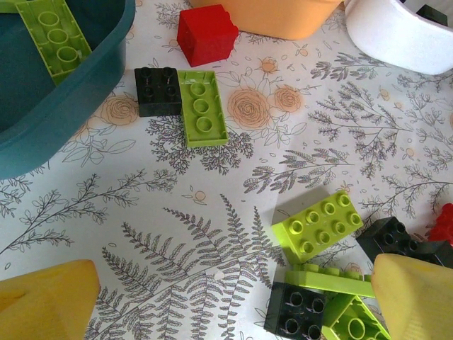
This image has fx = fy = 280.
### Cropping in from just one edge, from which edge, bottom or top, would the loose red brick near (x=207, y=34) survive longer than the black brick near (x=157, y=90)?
bottom

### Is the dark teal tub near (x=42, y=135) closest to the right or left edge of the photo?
left

